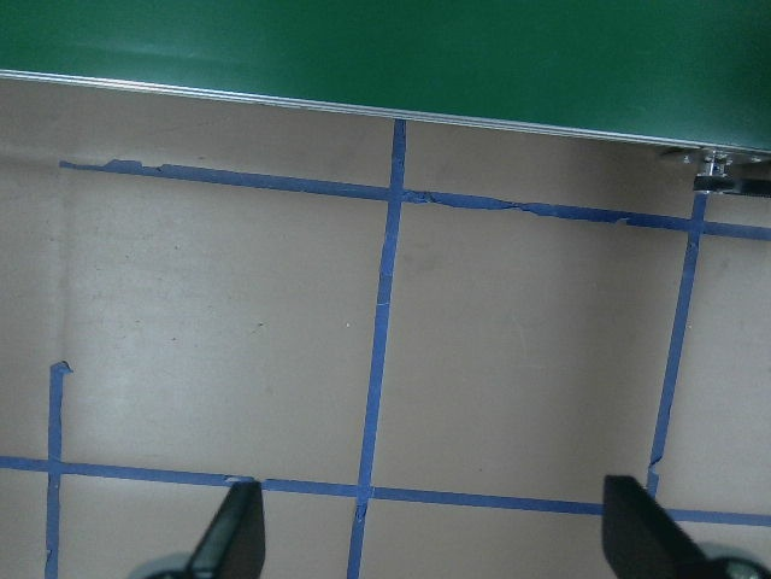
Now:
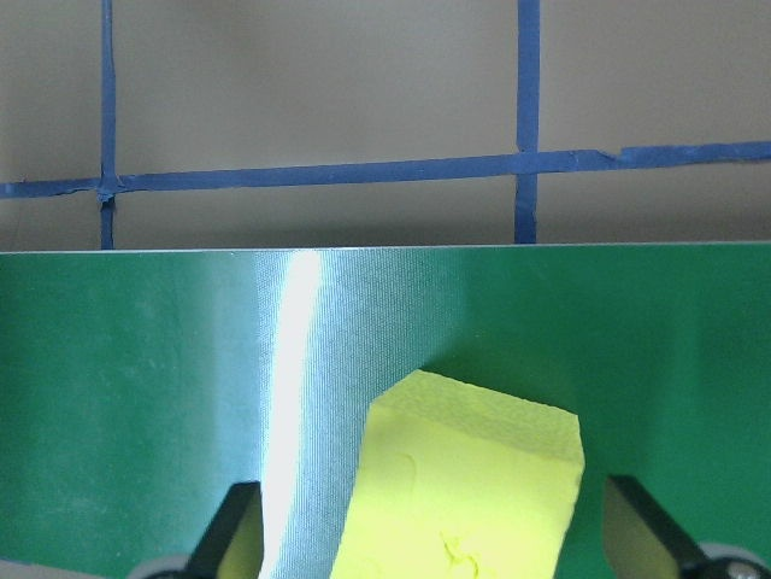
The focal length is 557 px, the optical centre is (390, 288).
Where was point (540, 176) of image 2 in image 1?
out of view
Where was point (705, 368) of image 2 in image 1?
out of view
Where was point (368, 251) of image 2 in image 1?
out of view
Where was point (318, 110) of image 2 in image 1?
out of view
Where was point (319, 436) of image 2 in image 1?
out of view
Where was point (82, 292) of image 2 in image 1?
out of view
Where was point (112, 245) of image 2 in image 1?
out of view
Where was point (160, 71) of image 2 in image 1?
out of view
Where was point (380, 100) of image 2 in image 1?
out of view
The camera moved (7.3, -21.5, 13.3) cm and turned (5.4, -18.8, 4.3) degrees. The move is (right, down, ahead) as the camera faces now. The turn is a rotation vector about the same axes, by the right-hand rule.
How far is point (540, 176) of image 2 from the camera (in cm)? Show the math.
Match in image 1: out of view, so can't triangulate
Depth by eye: about 26.3 cm
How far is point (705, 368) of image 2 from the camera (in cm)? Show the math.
Match in image 1: out of view, so can't triangulate
Depth by eye: about 18.7 cm
